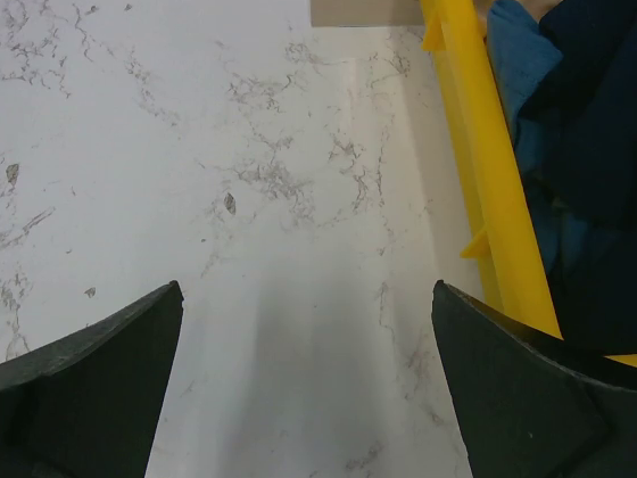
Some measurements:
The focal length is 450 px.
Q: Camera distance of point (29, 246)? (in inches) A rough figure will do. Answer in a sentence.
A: I'd say 9 in.
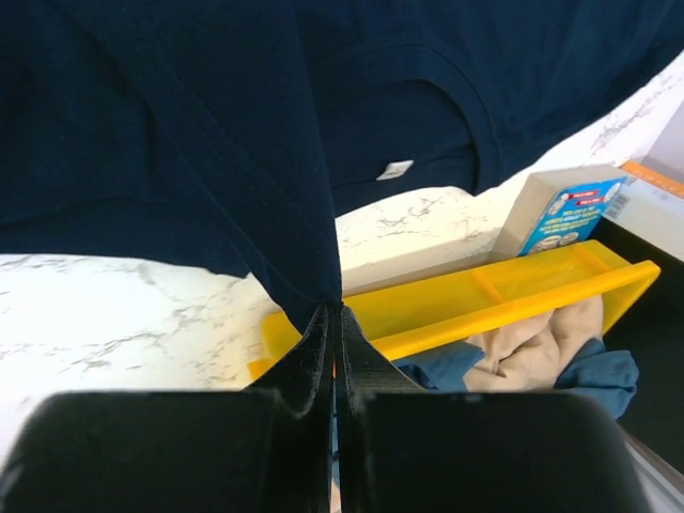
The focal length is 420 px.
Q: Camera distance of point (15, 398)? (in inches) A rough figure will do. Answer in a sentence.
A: I'd say 9 in.
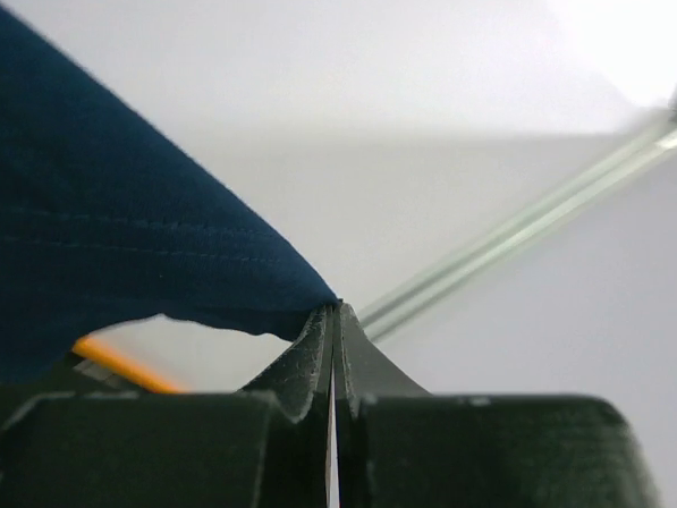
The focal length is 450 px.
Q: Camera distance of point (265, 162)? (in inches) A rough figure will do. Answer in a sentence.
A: I'd say 12 in.
